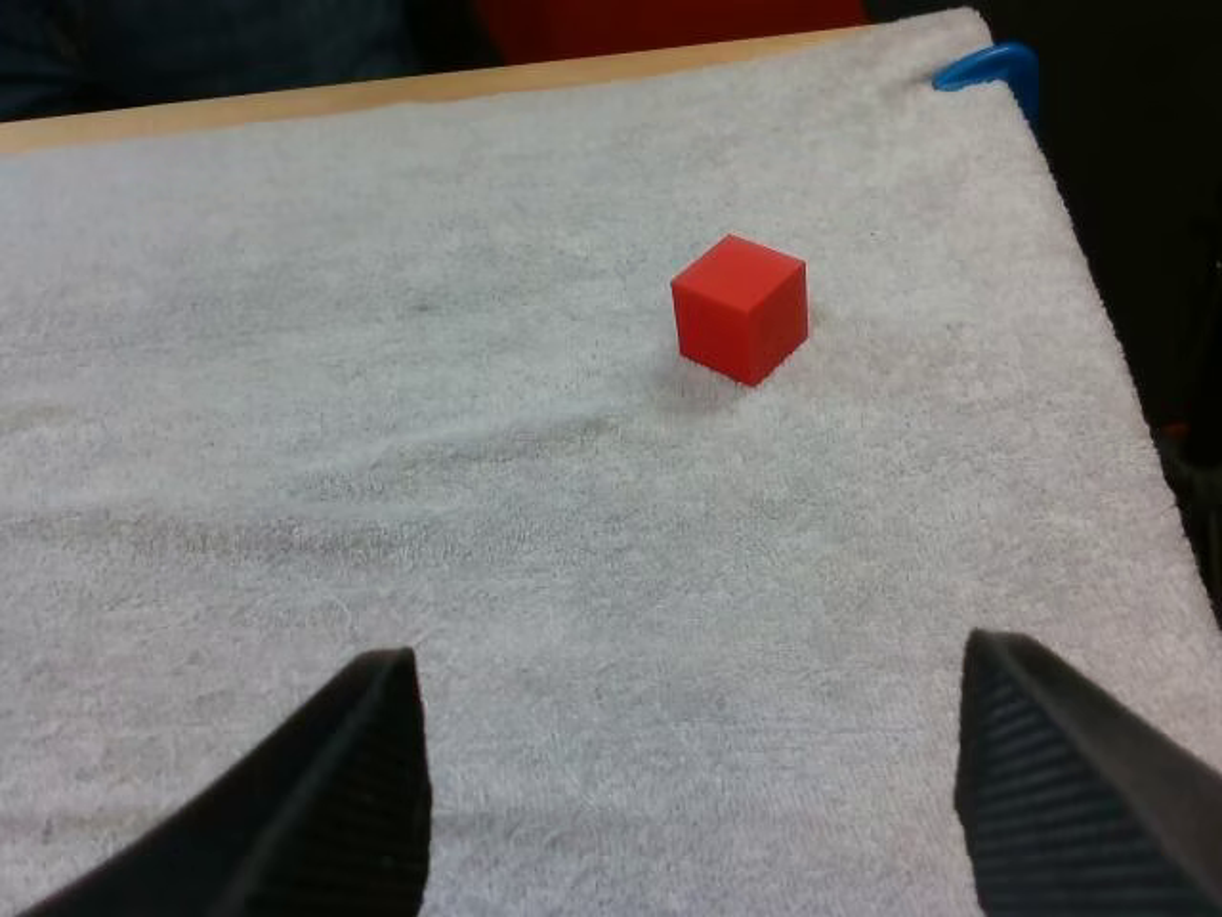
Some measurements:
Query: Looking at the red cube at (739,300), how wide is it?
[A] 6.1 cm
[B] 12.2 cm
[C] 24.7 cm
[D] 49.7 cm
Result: A
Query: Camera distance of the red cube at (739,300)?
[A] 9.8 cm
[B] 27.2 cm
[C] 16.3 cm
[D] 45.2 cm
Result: D
